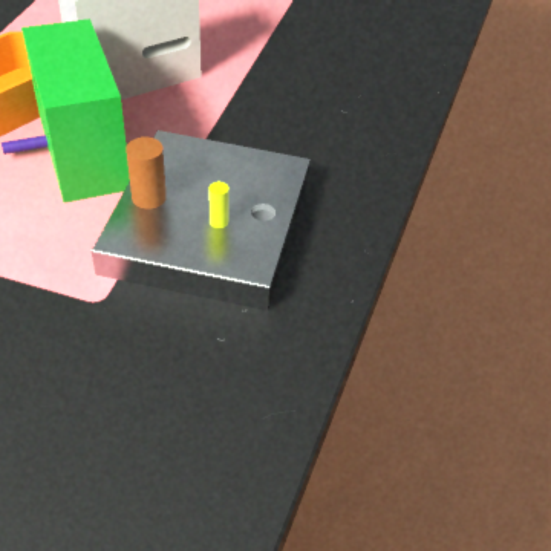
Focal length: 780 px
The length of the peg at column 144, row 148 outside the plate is 1.8 inches.
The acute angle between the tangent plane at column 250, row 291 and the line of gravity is 1°.
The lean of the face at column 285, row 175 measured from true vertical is 90°.
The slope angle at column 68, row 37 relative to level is 0°.
